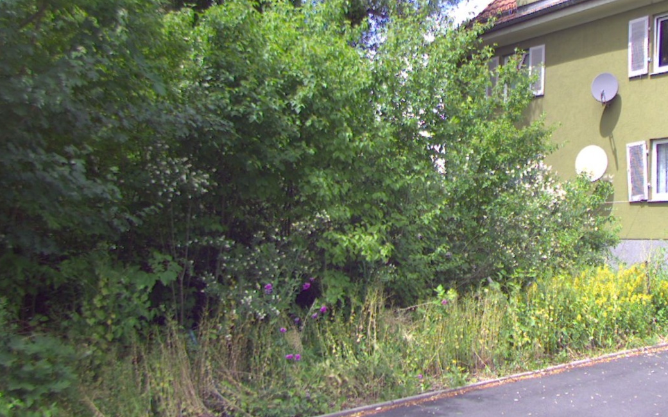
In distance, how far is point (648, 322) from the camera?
27.2 ft

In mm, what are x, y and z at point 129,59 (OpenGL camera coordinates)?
(-1710, 1204, -5649)

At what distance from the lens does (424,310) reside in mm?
6606

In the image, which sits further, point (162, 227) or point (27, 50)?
point (162, 227)

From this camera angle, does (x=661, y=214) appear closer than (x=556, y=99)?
Yes

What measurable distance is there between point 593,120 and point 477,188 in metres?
7.61

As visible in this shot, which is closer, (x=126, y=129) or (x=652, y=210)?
(x=126, y=129)

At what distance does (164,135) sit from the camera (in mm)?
5762

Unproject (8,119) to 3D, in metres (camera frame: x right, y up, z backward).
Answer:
(-2.04, 0.54, -4.30)

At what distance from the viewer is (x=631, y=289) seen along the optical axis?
8.49 metres

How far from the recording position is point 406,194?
24.5ft

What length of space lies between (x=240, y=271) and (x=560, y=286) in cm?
419

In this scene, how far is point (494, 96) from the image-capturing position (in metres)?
7.27

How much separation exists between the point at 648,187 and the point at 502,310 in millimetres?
8646

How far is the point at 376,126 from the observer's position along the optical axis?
22.3 feet

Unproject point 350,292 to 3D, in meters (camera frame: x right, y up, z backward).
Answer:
(0.18, -0.84, -6.59)

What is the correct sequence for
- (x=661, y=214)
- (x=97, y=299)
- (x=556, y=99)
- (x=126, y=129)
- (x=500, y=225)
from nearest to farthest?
(x=97, y=299)
(x=126, y=129)
(x=500, y=225)
(x=661, y=214)
(x=556, y=99)

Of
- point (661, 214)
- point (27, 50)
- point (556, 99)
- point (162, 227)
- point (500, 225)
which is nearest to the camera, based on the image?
point (27, 50)

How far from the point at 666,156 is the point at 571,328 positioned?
8.08 meters

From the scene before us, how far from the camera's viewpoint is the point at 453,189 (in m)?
8.61

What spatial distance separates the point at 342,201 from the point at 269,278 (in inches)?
77.3

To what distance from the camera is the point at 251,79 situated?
6.33m

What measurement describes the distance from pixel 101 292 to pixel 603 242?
9468 mm
